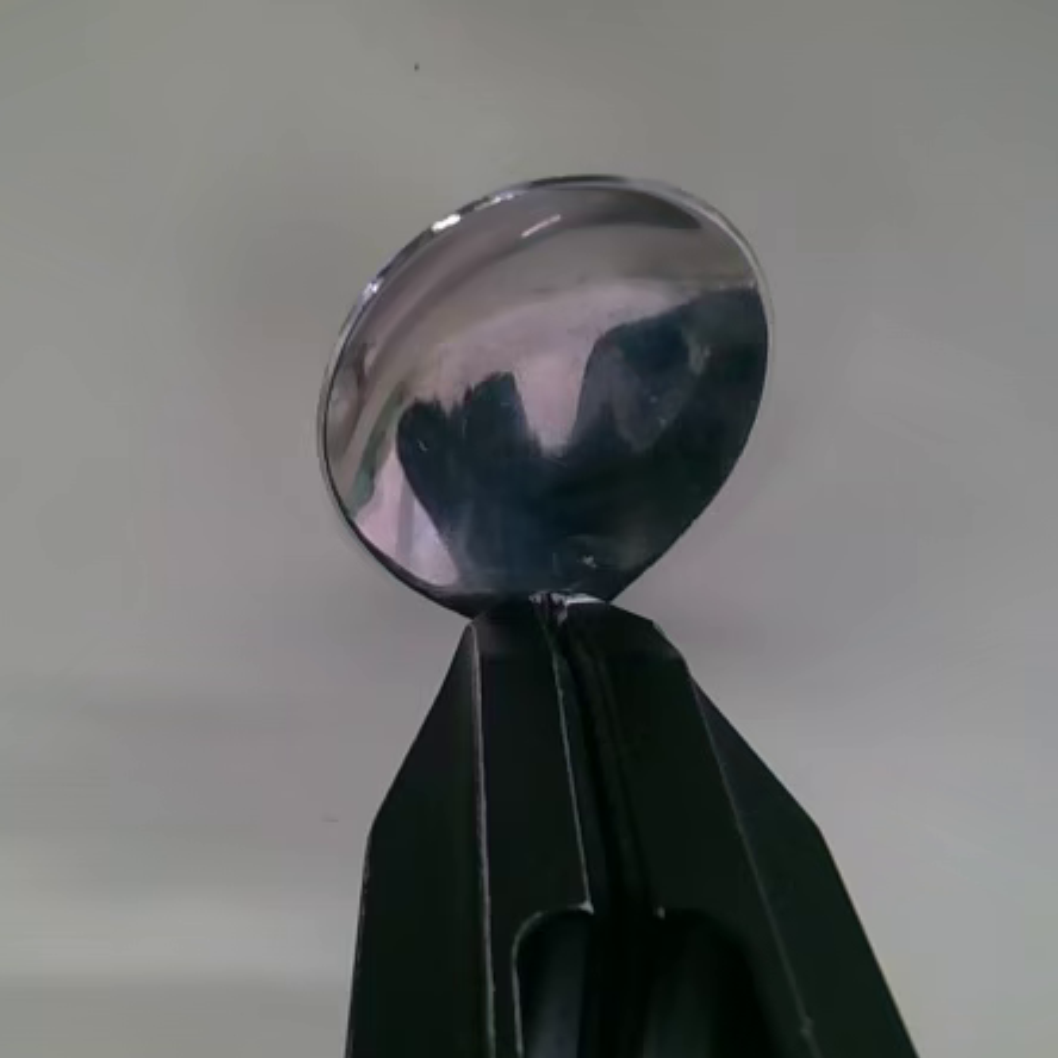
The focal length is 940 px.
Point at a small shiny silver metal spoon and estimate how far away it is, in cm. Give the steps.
Pixel: (544, 387)
Endpoints: (377, 558), (719, 216)
Size in pixels = √((719 − 377)² + (558 − 216)²) = 484 px
Real size ≈ 4.7 cm
Distance = focal length × real size ÷ size in pixels = 940 × 4.7 ÷ 484 = 9.1 cm
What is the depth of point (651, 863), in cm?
6.1
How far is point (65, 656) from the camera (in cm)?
10.2
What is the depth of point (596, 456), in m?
0.091
